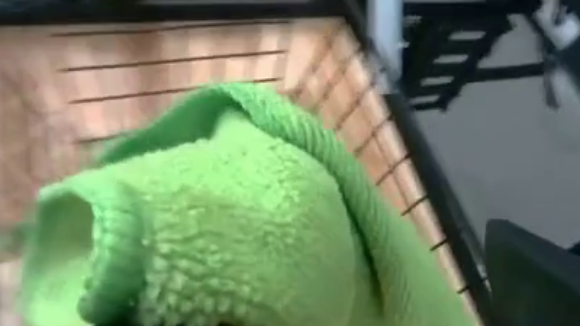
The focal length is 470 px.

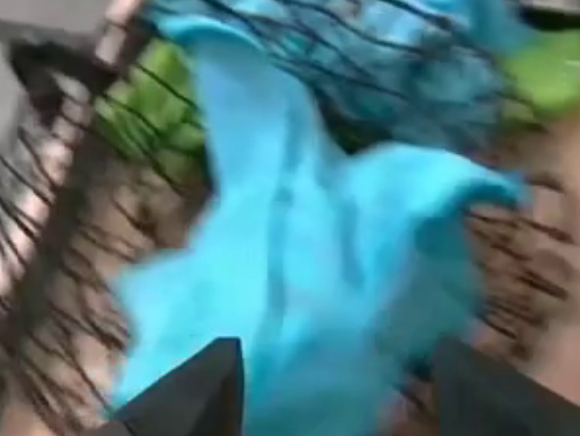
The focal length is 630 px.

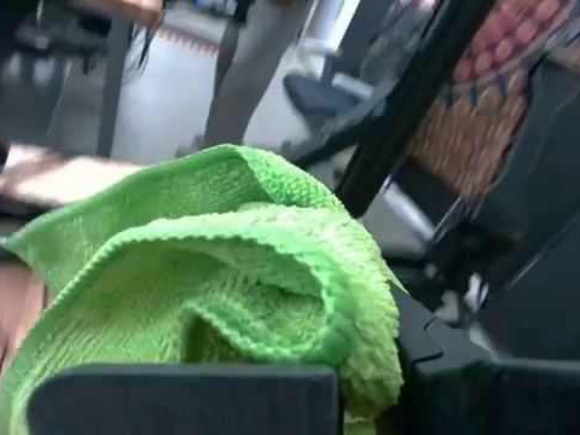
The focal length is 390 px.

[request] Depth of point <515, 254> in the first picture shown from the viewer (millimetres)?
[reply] About 85 mm.
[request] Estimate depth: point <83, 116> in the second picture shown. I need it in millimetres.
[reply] About 442 mm.
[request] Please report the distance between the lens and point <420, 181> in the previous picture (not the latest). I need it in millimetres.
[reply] About 308 mm.
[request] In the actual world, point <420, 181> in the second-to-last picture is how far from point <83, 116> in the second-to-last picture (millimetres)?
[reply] About 252 mm.
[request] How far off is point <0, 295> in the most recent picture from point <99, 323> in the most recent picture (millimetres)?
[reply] About 328 mm.
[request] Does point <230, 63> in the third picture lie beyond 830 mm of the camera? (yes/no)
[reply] Yes.
